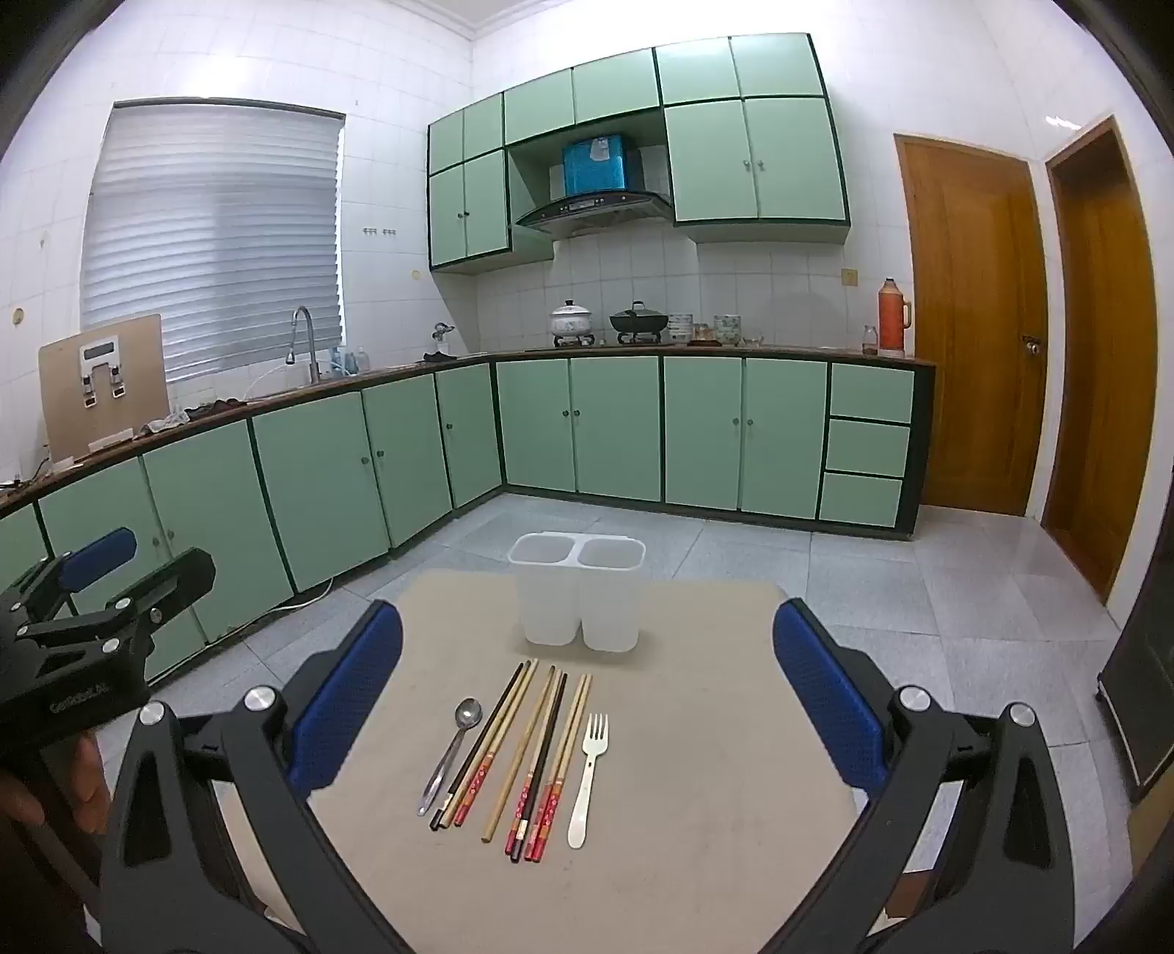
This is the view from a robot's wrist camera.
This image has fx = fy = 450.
line length the white plastic fork at <596, 723> to the white two-compartment holder at <572, 577>:
6.4 inches
true width of the white two-compartment holder:
5.4 inches
the white plastic fork depth from viewpoint:
15.9 inches
